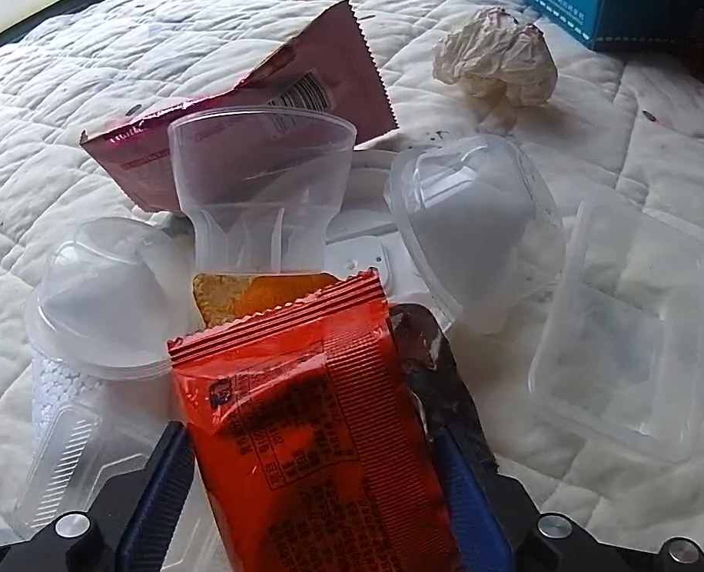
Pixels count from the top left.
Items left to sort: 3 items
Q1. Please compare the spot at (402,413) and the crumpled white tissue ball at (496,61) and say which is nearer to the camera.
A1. spot at (402,413)

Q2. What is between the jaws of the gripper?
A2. A red packet with dark printed text is between the gripper's jaws.

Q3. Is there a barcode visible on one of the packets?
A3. Yes, a barcode is visible on one of the packets.

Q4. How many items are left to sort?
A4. There are 3 items left to sort.

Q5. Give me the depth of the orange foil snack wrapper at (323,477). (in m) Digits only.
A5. 0.105

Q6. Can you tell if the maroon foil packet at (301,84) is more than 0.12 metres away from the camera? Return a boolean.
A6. true

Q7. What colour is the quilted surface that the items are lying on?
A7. The quilted surface is white.

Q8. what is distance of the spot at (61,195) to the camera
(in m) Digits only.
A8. 0.249

